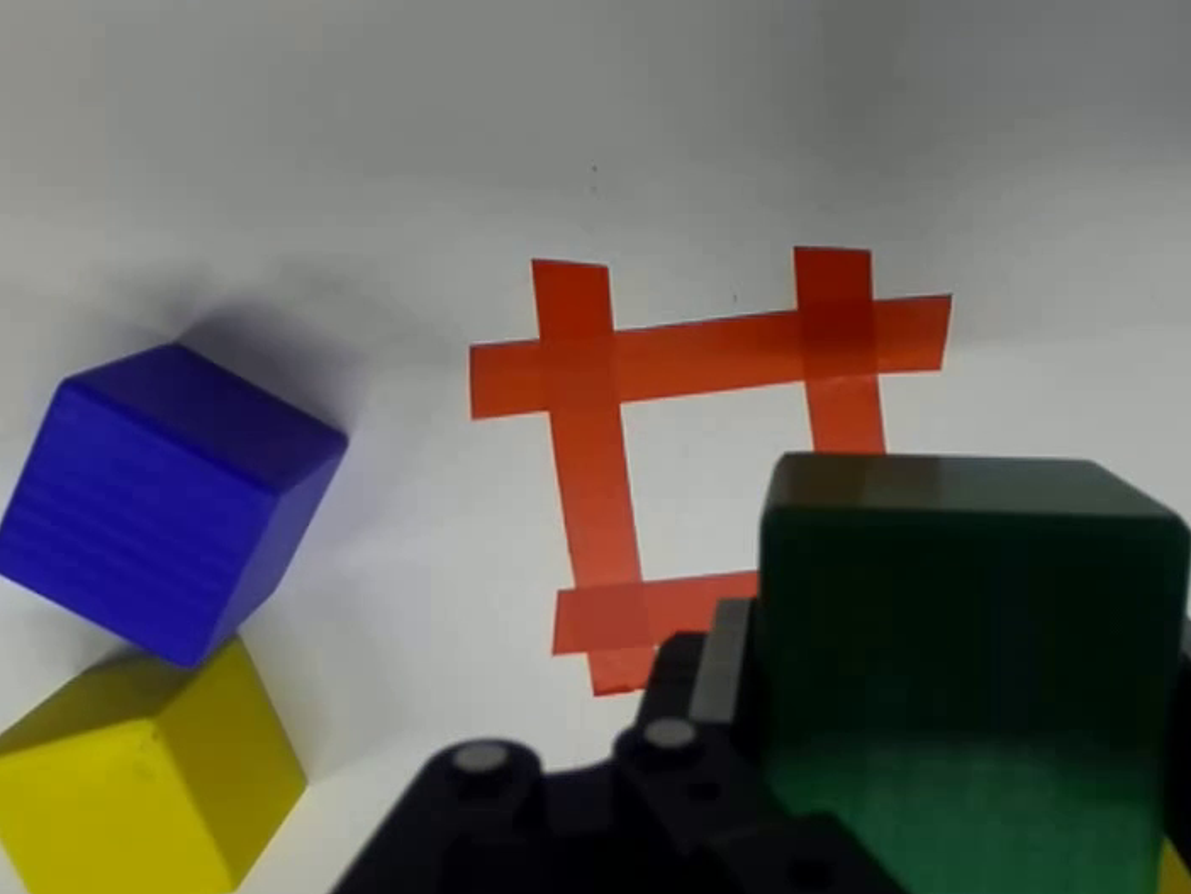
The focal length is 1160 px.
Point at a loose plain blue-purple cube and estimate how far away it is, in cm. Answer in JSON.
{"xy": [128, 516], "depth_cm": 25.0}
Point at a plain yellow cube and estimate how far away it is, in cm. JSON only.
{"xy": [128, 799], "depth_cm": 27.1}
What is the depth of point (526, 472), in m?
0.297
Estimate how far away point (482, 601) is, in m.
0.309
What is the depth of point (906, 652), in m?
0.143
